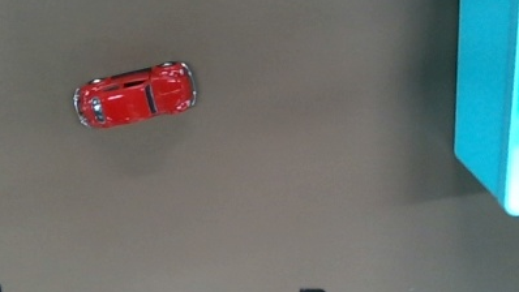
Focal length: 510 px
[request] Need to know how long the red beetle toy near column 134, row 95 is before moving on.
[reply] Roughly 11.2 cm at its longest.
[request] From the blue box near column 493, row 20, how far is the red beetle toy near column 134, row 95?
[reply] I get 30.6 cm.
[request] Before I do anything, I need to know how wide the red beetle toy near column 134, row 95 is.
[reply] Somewhere near 4.5 cm.
